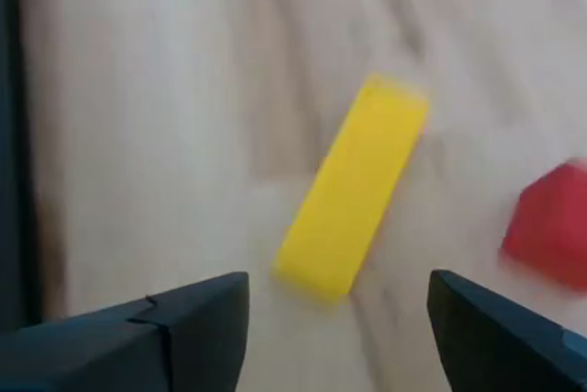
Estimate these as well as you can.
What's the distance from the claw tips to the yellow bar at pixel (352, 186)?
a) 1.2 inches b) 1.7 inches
b)
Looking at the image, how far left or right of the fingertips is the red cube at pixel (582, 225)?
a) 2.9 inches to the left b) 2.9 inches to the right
b)
